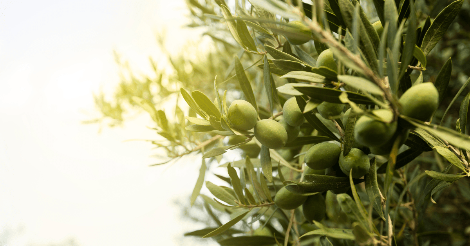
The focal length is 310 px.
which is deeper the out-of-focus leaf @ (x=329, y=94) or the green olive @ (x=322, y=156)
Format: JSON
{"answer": "green olive"}
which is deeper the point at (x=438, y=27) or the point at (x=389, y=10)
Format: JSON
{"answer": "point at (x=438, y=27)"}
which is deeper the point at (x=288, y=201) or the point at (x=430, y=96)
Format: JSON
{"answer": "point at (x=288, y=201)"}
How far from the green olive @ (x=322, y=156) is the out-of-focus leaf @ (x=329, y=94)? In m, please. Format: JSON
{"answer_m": 0.058}
